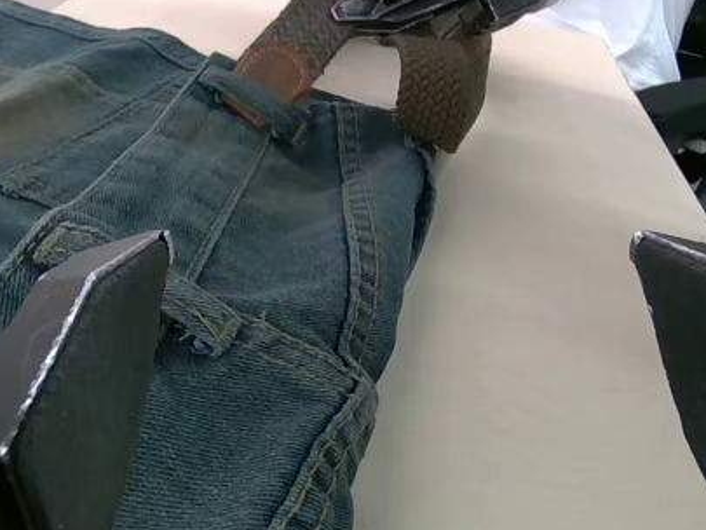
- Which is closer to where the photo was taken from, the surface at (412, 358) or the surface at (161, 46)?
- the surface at (412, 358)
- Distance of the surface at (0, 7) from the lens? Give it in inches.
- 15.7 inches
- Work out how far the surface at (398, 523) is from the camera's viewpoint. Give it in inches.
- 7.4 inches
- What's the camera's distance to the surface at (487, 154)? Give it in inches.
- 14.4 inches
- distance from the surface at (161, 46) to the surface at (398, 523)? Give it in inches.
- 12.0 inches
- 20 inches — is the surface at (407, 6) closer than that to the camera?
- yep
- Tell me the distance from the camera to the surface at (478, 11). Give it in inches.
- 12.6 inches
